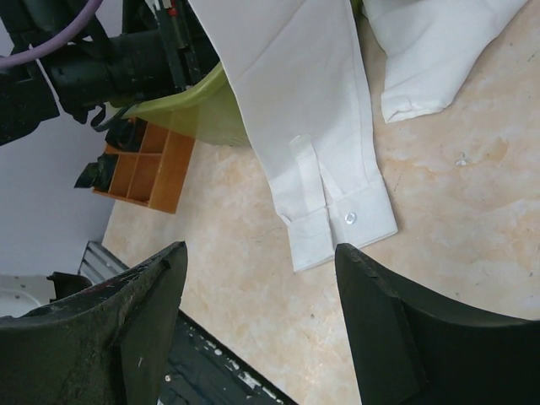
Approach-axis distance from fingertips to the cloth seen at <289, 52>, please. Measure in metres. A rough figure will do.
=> 0.18 m.
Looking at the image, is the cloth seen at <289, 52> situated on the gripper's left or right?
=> Right.
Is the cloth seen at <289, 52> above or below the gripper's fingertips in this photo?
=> Above.
